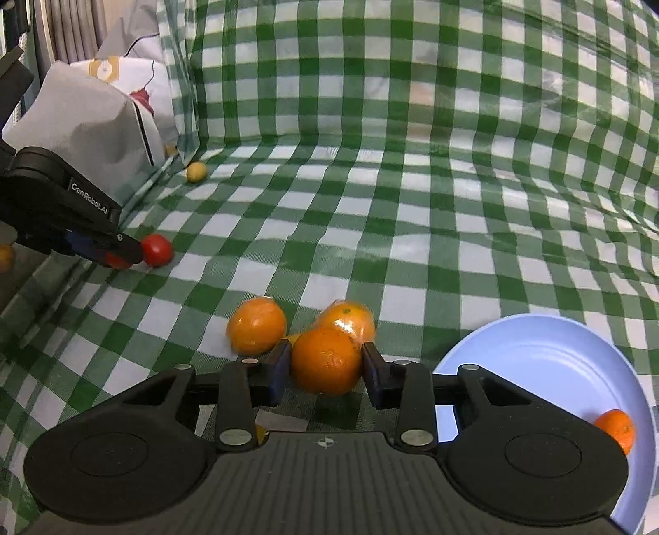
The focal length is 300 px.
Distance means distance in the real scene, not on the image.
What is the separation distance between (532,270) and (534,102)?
0.249 meters

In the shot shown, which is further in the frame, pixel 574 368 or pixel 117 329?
pixel 117 329

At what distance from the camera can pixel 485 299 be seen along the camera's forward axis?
0.218 m

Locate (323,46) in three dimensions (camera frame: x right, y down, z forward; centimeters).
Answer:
(-0.2, -30.1, 32.4)

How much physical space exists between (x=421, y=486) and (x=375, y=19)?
435 millimetres

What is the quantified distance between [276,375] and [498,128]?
1.342 feet

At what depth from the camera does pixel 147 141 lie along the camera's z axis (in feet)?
1.146

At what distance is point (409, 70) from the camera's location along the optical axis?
0.322 meters

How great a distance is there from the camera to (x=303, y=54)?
336 mm

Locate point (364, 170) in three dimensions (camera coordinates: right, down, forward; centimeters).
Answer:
(4.7, -12.6, 35.4)

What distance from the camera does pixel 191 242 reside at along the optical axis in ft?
0.913

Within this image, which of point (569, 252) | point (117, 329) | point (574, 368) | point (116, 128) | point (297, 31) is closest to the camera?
point (574, 368)

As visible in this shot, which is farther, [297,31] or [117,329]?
[297,31]

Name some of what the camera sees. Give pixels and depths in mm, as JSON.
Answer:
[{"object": "checked cloth", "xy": [412, 255], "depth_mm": 254}, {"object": "dimpled bare orange", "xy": [326, 360], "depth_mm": 123}, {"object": "blue plate", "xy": [536, 354], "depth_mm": 175}]

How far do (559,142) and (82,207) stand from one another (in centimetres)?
51.8

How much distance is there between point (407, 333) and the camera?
20.7 centimetres

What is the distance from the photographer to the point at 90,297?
0.764ft

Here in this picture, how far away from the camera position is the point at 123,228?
0.303 m
